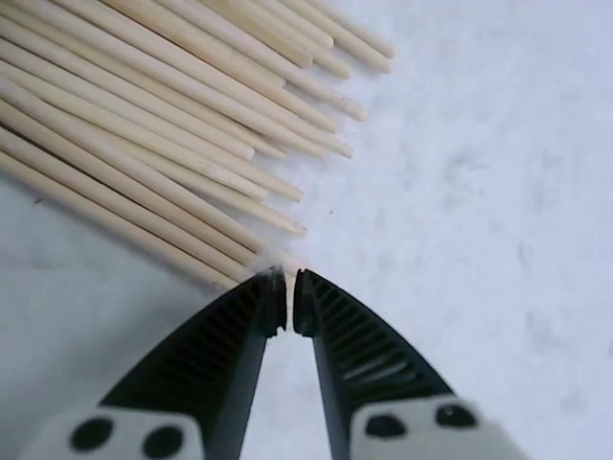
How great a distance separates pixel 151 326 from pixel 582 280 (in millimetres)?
180

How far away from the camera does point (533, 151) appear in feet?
0.63

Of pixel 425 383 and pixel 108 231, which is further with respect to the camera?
pixel 108 231

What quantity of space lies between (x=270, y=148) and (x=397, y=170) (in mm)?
52

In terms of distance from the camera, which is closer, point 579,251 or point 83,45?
point 83,45

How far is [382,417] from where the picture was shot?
7.8 cm

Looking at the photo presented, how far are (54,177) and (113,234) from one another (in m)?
0.02

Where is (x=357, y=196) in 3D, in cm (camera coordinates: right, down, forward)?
(1.5, -1.3, 16.5)

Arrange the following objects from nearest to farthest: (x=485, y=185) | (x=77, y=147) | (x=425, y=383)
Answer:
(x=425, y=383) < (x=77, y=147) < (x=485, y=185)

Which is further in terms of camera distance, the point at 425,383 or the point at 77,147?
the point at 77,147

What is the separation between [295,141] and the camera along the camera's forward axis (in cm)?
15.8

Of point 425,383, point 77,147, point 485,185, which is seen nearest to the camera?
point 425,383

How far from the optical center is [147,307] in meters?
0.14

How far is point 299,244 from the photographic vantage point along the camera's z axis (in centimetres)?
15.7

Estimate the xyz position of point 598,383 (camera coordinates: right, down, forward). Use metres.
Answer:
(0.124, 0.068, 0.192)

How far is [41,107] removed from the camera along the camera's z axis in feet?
0.43

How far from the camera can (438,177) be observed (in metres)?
0.18

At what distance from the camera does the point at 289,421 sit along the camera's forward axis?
0.15 metres

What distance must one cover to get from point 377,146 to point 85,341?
122 millimetres

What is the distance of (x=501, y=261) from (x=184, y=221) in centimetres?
12.8

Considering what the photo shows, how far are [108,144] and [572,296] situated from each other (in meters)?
0.19

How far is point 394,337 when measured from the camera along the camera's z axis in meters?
0.10

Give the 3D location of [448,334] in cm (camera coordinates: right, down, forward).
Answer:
(5.0, 4.1, 16.9)
